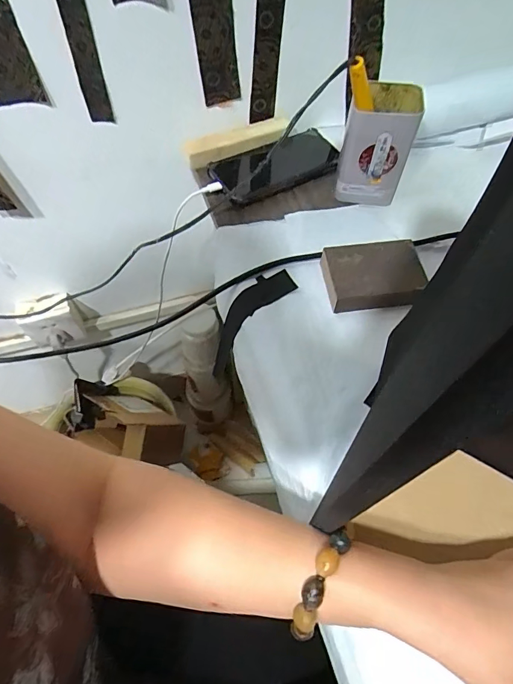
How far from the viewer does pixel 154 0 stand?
0.41 metres

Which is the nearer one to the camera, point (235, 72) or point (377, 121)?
point (377, 121)

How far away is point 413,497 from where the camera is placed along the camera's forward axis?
0.32 metres

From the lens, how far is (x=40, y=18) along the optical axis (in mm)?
403

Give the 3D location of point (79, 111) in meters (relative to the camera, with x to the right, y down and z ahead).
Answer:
(-0.206, -0.270, 0.484)

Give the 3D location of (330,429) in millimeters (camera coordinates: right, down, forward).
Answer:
(66, 78, 369)

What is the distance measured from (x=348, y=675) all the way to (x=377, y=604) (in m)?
0.13

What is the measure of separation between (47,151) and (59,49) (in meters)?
0.12

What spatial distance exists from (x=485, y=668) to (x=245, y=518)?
151 mm

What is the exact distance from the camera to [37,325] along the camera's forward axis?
0.70m

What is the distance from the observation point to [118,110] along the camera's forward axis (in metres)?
0.50

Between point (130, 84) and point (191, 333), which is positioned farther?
point (191, 333)

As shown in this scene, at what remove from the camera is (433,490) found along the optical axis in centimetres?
32.7

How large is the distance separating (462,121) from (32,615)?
0.68m

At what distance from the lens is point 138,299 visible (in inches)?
30.34

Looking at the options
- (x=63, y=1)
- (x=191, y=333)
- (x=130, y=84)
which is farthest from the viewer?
(x=191, y=333)

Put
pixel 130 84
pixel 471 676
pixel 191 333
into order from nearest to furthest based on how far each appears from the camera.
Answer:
1. pixel 471 676
2. pixel 130 84
3. pixel 191 333

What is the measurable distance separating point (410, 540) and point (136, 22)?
54.3 centimetres

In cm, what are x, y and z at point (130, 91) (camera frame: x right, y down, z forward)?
(-14.7, -29.3, 48.6)

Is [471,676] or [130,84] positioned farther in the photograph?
[130,84]

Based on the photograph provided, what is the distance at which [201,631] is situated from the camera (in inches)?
18.72

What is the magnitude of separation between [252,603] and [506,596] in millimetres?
151

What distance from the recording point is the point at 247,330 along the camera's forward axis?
435mm
